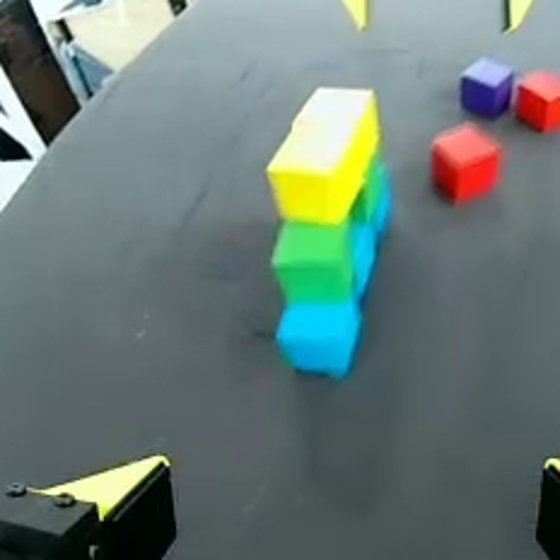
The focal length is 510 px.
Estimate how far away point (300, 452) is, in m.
0.23
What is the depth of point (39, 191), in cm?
38.6
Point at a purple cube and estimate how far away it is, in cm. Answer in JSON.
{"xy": [488, 78], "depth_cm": 33.8}
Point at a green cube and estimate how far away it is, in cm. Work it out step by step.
Pixel: (312, 257)
Opposite edges: (274, 263), (351, 260)
Size in pixels = √((351 − 274)² + (263 − 260)²) = 77 px
Real size ≈ 3.3 cm
Distance from the camera = focal length × real size / size in pixels = 510 × 3.3 / 77 = 21.9 cm
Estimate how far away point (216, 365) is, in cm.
26.2
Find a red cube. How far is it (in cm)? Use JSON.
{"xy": [467, 160], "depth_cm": 28.9}
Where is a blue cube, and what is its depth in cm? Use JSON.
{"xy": [317, 331], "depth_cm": 22.9}
